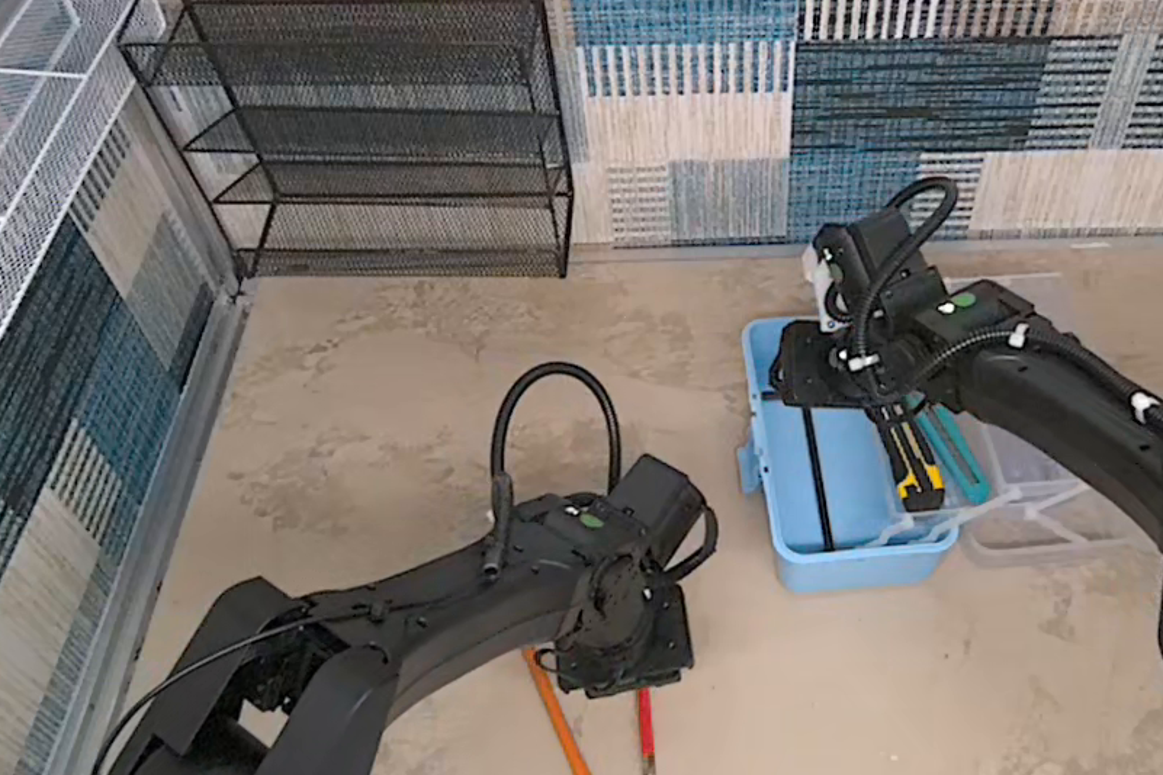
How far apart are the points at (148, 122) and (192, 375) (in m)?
0.28
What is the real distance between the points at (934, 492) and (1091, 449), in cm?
32.4
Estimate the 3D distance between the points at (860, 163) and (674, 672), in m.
0.61
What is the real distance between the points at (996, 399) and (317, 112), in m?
0.79
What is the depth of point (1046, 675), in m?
0.93
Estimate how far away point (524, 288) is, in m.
1.22
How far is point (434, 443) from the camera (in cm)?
108.0
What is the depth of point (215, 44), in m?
1.02
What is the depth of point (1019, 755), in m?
0.88
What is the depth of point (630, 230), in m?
1.25
